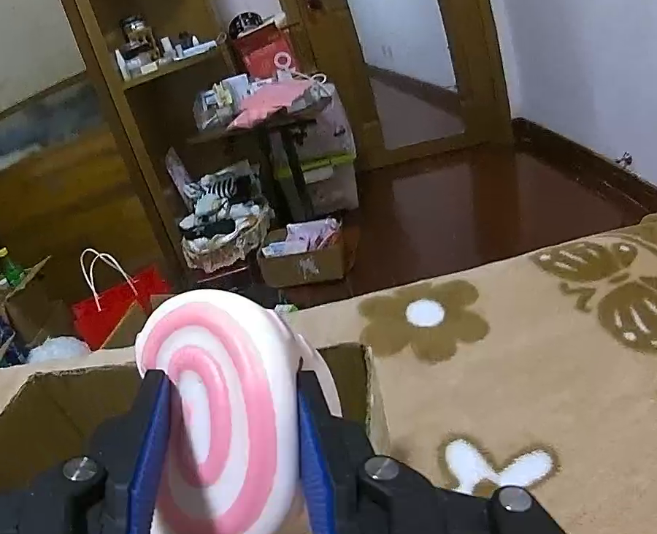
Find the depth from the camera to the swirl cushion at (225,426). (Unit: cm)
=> 10.1 cm
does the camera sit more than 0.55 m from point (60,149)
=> yes
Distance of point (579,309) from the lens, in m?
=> 0.353 m
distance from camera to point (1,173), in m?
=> 1.244 m
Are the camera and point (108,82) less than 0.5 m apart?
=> no
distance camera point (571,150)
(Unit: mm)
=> 1616 mm
